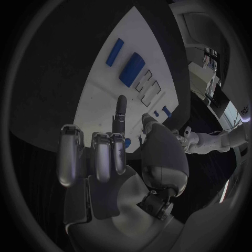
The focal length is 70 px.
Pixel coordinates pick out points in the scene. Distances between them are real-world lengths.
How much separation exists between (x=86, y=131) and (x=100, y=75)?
0.521ft

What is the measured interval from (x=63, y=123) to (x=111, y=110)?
0.511 feet

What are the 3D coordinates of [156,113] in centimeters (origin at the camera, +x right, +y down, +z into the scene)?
(12.7, -4.1, 26.3)

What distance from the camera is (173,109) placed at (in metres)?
0.327

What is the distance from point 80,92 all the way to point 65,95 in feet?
0.135

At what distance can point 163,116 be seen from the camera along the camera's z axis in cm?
32.3

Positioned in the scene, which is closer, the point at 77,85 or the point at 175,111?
the point at 77,85

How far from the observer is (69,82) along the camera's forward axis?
0.403ft

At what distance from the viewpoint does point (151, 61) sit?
6.02 inches

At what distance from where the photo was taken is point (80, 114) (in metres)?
0.167

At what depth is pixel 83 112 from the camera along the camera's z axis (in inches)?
6.61

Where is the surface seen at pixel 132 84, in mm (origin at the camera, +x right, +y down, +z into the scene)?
(23, -91, 180)

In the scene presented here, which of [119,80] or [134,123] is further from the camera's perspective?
[134,123]

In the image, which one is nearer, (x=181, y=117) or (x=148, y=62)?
(x=148, y=62)

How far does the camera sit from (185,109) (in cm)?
39.0

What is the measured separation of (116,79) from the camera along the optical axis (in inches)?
6.22

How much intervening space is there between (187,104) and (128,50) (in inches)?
18.66
